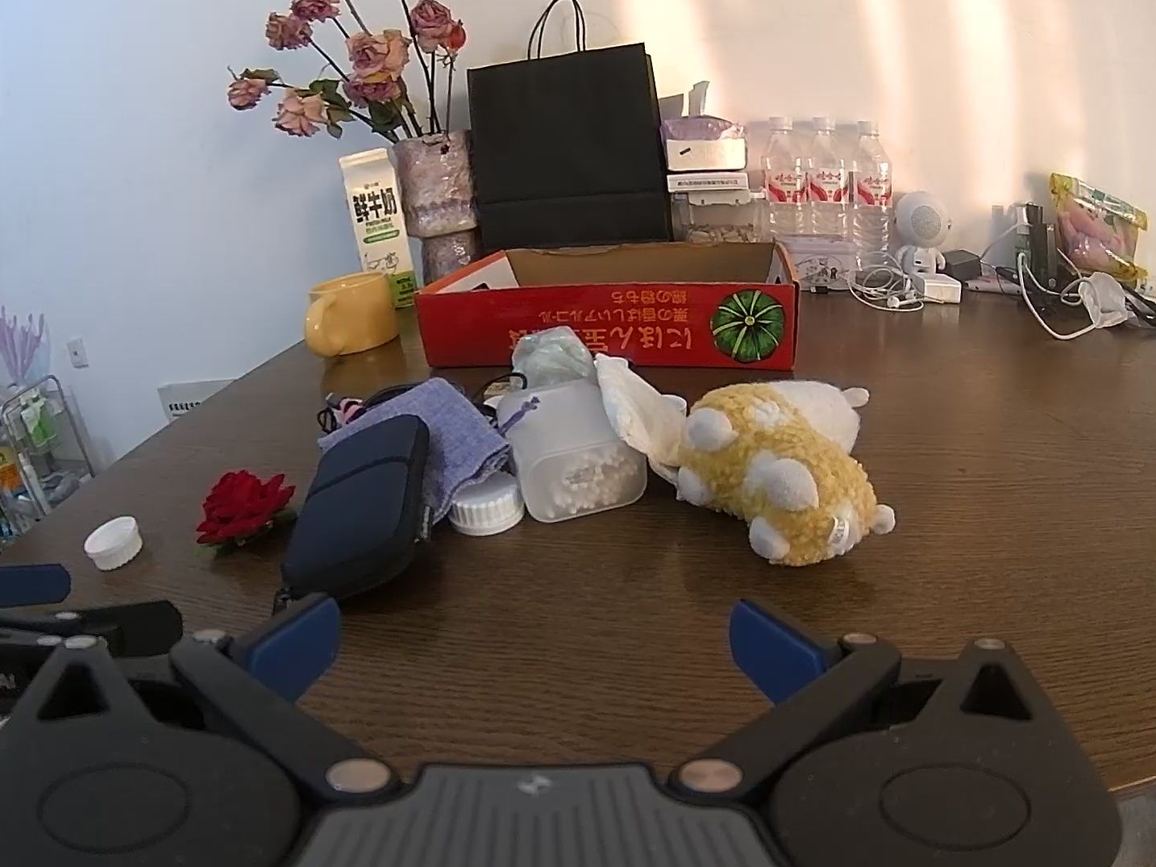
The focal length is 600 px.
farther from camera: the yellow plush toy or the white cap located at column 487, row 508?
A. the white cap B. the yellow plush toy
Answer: A
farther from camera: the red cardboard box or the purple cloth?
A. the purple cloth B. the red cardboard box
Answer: B
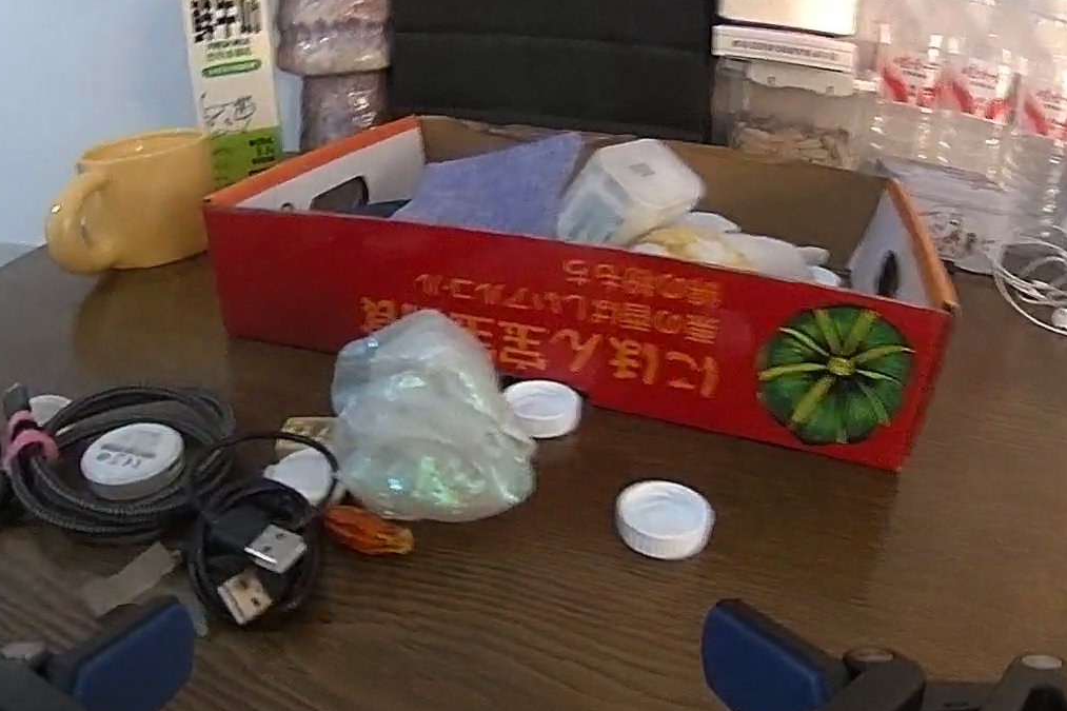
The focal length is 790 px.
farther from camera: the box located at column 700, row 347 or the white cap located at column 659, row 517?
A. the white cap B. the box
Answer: B
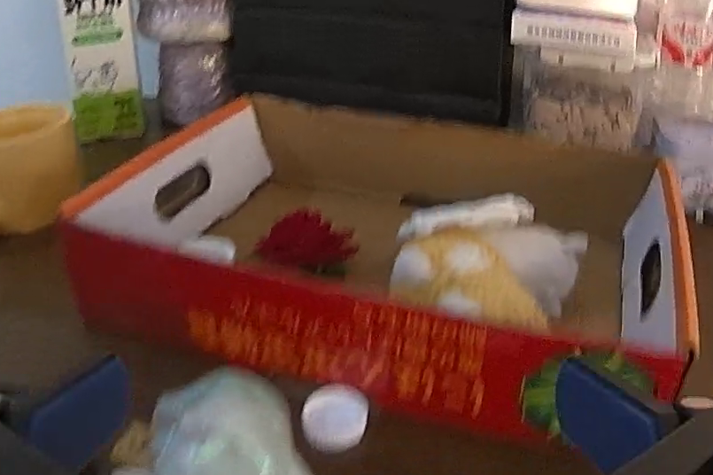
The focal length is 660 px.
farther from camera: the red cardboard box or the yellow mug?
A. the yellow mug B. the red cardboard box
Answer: B
